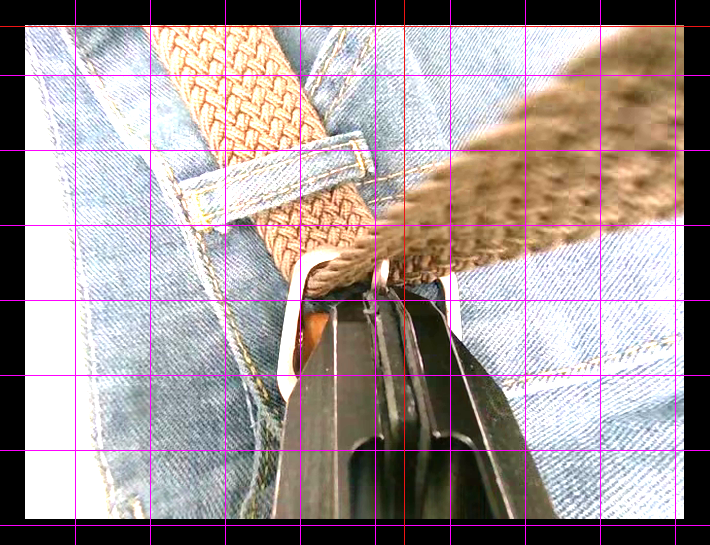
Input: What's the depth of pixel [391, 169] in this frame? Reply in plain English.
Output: From the viewpoint of this photo, pixel [391, 169] is 11.0 centimeters away.
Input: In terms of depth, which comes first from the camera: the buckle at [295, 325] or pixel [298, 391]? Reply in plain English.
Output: Out of the buckle at [295, 325] and pixel [298, 391], closest to the camera is pixel [298, 391].
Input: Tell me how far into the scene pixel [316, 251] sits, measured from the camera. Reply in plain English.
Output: From where the picture was taken, pixel [316, 251] is about 9.1 centimeters away.
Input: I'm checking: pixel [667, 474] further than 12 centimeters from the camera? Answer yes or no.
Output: No
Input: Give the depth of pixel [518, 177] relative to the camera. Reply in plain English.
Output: Pixel [518, 177] sits 7.4 centimeters from the camera.
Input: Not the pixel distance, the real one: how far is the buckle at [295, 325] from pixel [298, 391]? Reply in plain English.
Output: The buckle at [295, 325] and pixel [298, 391] are 2.2 centimeters apart.
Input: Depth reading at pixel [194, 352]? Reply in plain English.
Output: Seen from the camera, pixel [194, 352] lies at a depth of 9.3 centimeters.
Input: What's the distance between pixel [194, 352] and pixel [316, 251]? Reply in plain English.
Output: Straight-line distance, pixel [194, 352] to pixel [316, 251]: 3.7 centimeters.
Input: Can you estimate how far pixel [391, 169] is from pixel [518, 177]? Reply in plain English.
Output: The Euclidean distance from pixel [518, 177] to pixel [391, 169] measures 4.3 centimeters.
